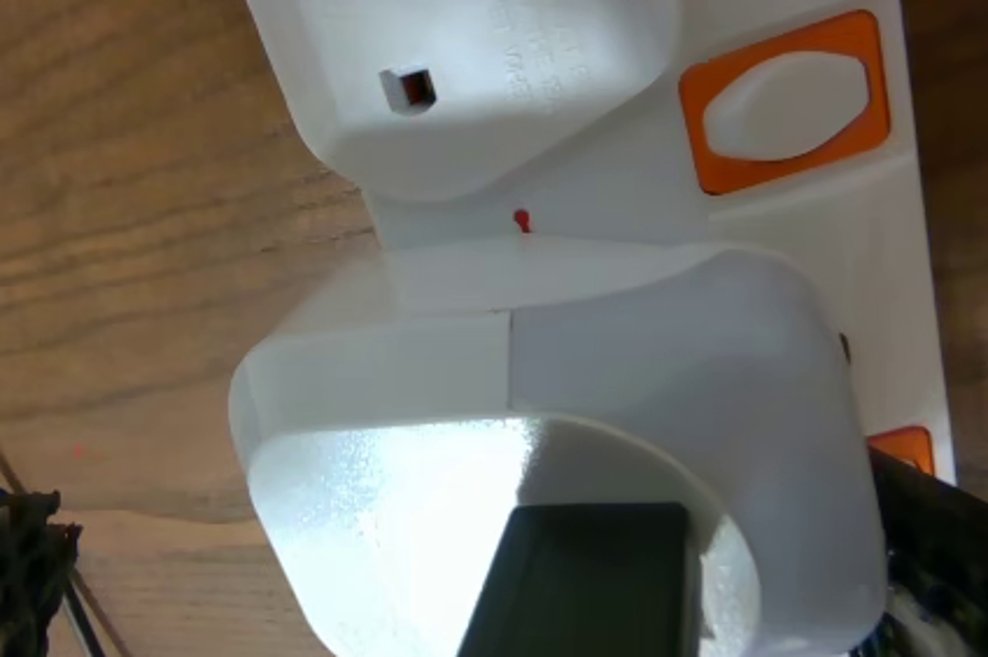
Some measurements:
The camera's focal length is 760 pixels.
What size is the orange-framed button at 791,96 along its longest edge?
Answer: roughly 21 mm
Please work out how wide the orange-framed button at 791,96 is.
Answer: roughly 15 mm
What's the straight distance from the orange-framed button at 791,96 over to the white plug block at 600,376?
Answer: roughly 40 mm
